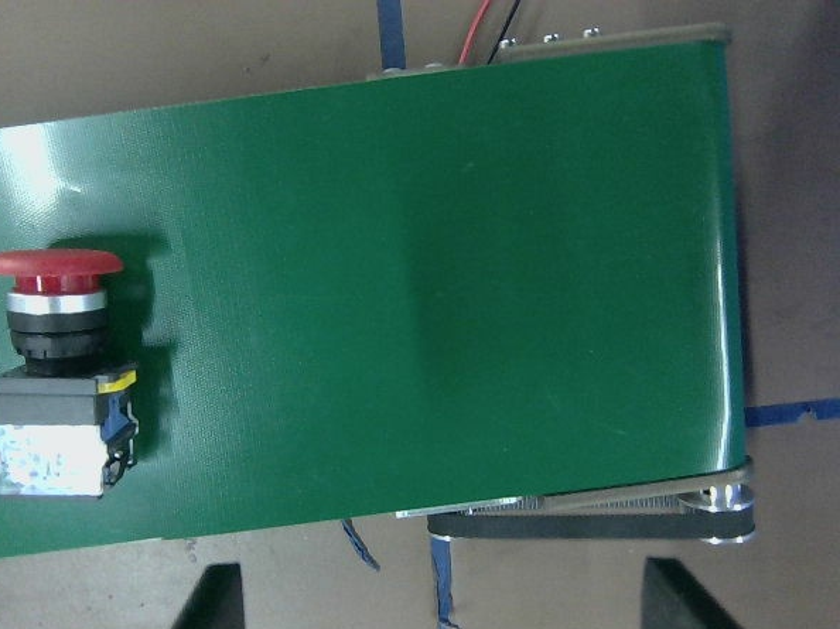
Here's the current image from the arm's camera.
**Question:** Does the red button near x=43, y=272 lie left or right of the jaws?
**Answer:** For the red button near x=43, y=272, it's left.

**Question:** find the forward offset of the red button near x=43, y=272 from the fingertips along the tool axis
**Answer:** 0.055 m or so.

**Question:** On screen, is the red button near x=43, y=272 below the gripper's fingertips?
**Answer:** No.

